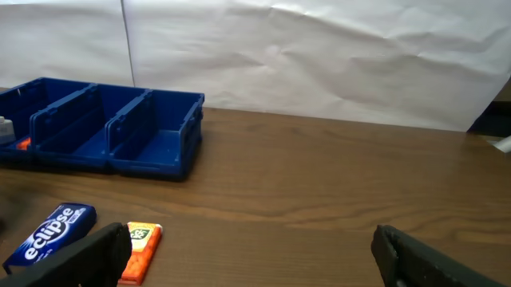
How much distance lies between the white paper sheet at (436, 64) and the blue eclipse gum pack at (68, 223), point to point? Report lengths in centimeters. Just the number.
65.4
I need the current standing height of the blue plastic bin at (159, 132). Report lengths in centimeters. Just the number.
8.6
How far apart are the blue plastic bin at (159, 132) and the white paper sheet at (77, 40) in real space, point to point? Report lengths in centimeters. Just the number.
26.8
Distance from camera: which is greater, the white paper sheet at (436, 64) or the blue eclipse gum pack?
white paper sheet
